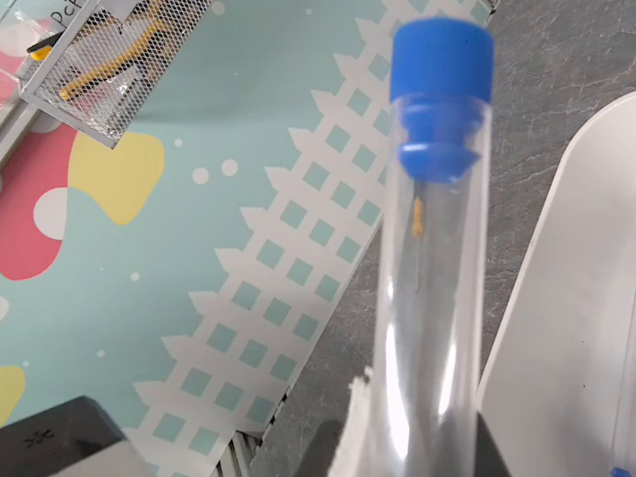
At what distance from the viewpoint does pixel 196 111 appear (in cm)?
65.3

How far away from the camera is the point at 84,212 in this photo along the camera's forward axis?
2.092 ft

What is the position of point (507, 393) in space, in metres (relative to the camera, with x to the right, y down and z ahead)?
(0.118, 0.088, 0.301)

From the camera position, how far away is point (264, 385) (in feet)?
2.442

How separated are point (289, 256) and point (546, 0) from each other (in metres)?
0.473

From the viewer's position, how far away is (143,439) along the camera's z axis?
2.321ft

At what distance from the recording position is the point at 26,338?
64.5 centimetres

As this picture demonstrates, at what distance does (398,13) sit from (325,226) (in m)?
0.323

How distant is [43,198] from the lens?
2.042ft

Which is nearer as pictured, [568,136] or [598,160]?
[598,160]

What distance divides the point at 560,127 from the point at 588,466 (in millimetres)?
281

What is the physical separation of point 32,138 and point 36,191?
56 millimetres

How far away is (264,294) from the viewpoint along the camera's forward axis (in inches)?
28.44

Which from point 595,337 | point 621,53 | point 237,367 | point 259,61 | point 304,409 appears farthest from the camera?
point 237,367

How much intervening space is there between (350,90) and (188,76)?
0.730ft

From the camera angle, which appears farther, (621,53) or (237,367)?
(237,367)

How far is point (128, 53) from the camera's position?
1.602ft

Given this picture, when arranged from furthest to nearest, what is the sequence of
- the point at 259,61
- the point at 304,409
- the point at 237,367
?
the point at 237,367
the point at 259,61
the point at 304,409

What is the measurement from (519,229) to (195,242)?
424mm

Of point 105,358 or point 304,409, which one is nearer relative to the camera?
point 304,409

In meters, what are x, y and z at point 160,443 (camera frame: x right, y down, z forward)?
(-0.197, 0.243, 0.715)

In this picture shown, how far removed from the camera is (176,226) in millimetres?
672

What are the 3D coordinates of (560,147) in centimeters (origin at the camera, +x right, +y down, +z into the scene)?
(22.7, -8.0, 42.6)
